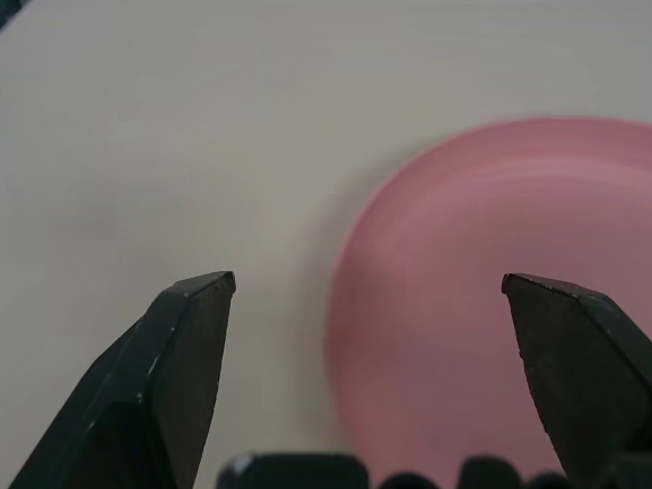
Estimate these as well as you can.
Camera-to-spot at pixel 179,287 range, in centimetres?
Answer:
8.4 cm
The spot at pixel 377,412 is how far from the camera, in centimetres?
Answer:
13.3 cm
please estimate depth for the spot at pixel 295,267
Report lengths in centimetres.
Answer:
17.4 cm
Estimate, in the real 3D scene, the distance from the spot at pixel 179,287 to the spot at pixel 496,169. Report lengths in centimetres.
Answer:
15.7 cm
